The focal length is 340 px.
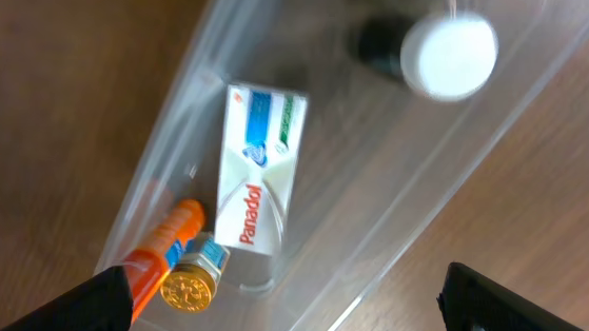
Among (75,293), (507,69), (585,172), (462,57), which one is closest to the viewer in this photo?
(75,293)

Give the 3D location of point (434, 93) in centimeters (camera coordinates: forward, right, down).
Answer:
(12.7, 5.2, -2.7)

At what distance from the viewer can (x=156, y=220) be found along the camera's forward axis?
289 mm

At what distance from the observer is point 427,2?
217 millimetres

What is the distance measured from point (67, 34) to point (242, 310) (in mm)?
268

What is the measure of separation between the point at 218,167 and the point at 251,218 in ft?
0.160

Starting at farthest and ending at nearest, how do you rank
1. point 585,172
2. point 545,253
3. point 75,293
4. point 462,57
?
point 545,253
point 585,172
point 462,57
point 75,293

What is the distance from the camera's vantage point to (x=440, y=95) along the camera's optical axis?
0.127m

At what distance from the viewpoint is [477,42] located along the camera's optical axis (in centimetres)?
11.8

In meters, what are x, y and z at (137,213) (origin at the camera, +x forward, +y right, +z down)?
(0.288, -0.133, 0.041)

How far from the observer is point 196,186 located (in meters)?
0.274

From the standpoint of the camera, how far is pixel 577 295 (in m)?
0.290

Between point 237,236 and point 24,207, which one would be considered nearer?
point 237,236

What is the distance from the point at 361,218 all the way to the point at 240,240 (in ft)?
0.320

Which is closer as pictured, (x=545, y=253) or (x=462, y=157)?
(x=462, y=157)

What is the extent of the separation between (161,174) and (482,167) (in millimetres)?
247

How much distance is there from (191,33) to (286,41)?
66 mm

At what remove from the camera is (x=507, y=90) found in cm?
23.4

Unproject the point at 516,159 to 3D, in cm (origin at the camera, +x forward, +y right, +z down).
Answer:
(25.1, 16.3, -0.4)

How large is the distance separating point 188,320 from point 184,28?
263 millimetres

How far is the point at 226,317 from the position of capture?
32.4cm

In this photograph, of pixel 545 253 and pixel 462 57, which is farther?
pixel 545 253

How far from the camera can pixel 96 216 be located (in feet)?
0.956
